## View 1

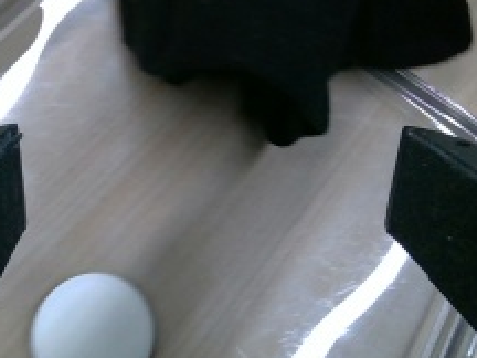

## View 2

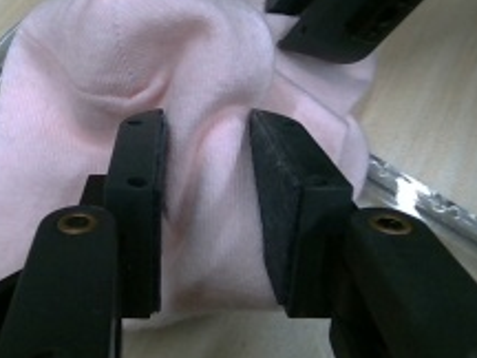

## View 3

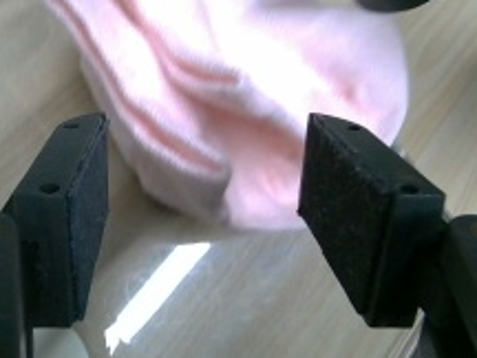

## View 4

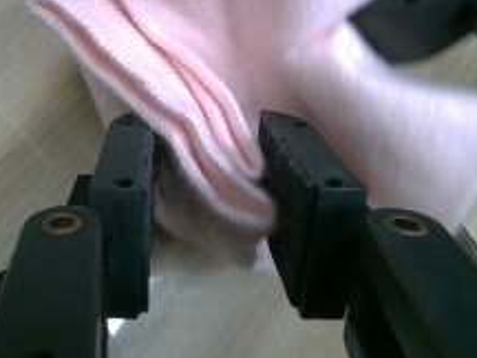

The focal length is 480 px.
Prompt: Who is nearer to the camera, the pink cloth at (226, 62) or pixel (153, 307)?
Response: pink cloth at (226, 62)

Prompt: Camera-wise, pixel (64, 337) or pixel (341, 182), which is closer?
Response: pixel (64, 337)

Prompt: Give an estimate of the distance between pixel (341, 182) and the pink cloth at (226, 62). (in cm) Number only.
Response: 3.3

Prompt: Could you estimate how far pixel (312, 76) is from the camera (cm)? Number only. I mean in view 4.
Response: 8.5

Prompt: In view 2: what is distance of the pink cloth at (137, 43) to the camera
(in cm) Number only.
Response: 9.4

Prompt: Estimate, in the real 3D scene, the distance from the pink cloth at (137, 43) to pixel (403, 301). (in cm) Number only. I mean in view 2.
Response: 6.7

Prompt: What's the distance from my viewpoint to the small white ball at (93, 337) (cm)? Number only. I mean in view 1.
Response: 14.0

